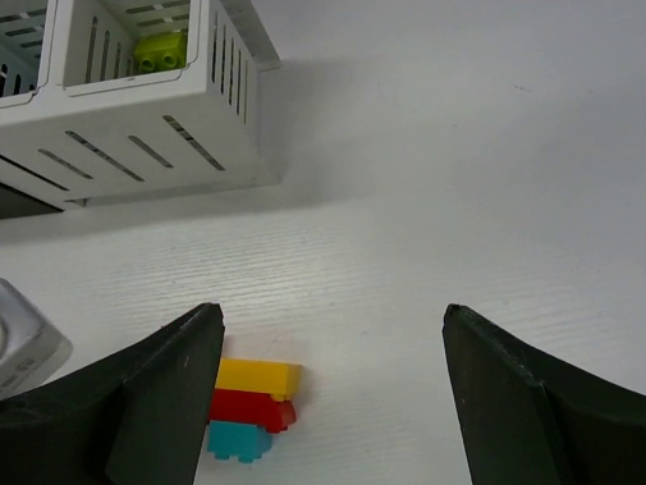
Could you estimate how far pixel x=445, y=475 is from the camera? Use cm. Close to 30.4 cm.
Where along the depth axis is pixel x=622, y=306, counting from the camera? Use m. 0.305 m, roughly.
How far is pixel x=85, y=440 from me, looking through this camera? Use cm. About 7.2 cm.
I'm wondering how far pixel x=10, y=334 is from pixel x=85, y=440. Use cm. It's about 14.4 cm.
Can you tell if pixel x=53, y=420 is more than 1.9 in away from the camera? yes
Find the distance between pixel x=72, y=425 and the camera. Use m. About 0.068 m.
